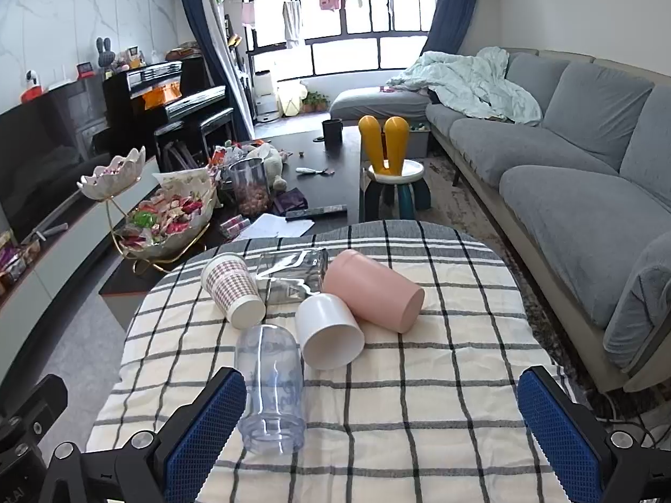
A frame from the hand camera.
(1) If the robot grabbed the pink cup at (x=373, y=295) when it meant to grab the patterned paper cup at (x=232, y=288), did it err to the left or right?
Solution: right
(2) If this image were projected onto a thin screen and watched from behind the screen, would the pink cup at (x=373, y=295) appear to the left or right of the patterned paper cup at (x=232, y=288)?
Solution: left
